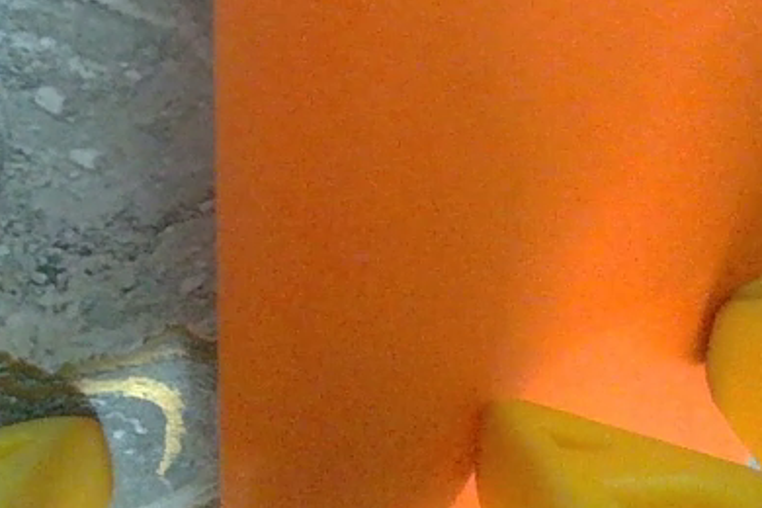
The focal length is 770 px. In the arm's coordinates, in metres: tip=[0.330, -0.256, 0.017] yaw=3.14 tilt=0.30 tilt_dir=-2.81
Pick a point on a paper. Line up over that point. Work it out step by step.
Paper: at (516, 40)
Where the gripper would land: (276, 436)
Offset right in the image ~ 0.027 m
Offset up in the image ~ 0.048 m
Image right, in the arm's axes = (cos(yaw), sin(yaw)) = (cos(3.14), sin(3.14)) = (-1.000, 0.002)
Image up, in the arm's axes = (-sin(yaw), cos(yaw)) = (-0.002, -1.000)
Move = offset right * image right + offset up * image up = 0.027 * (-1.000, 0.002) + 0.048 * (-0.002, -1.000) = (-0.027, -0.048) m
Goal = tip + move = (0.330, -0.256) + (-0.027, -0.048) = (0.303, -0.304) m
Length of the move = sqrt((-0.027)**2 + (-0.048)**2) = 0.055 m
Lined up already (within 0.02 m)? 0.055 >= 0.02, so no
